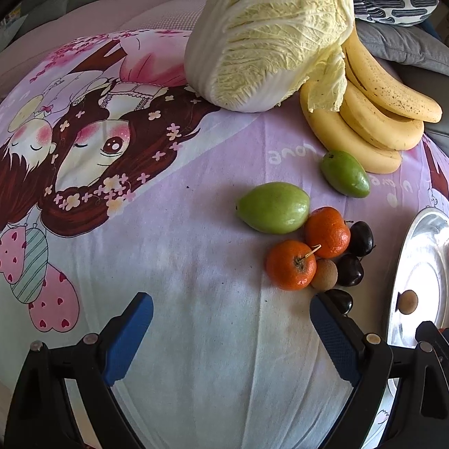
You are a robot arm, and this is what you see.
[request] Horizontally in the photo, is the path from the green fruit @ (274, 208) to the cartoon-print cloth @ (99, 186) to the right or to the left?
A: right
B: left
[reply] B
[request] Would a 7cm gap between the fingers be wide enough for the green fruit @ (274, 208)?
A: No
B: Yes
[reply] B
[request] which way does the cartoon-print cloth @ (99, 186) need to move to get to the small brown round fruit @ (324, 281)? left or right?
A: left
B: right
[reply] B
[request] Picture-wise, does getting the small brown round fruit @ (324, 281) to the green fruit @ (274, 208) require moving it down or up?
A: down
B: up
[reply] B
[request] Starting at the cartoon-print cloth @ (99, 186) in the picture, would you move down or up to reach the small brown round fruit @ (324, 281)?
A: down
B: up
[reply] A
